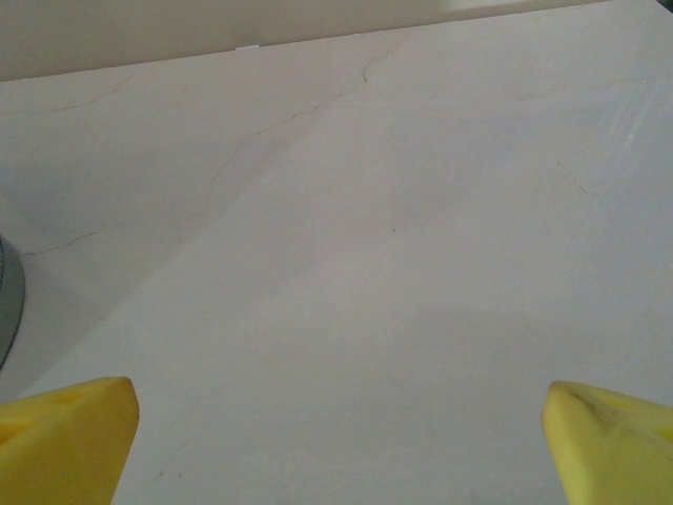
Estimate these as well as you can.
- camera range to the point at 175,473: 153 millimeters
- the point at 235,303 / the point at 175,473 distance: 75 millimeters
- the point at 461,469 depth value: 143 millimeters
